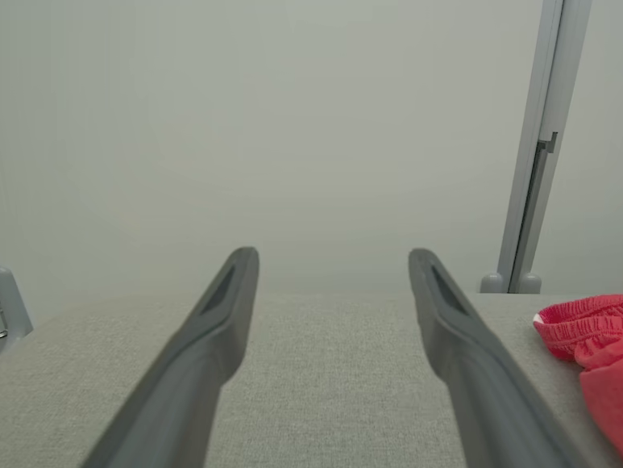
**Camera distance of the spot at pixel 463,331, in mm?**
74 mm

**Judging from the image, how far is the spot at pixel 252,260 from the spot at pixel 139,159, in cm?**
69.2 cm

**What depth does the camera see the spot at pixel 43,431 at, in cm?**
30.0 cm

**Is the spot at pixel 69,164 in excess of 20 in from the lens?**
yes

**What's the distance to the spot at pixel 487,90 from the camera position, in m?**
0.601 m

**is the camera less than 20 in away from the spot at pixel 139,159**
no

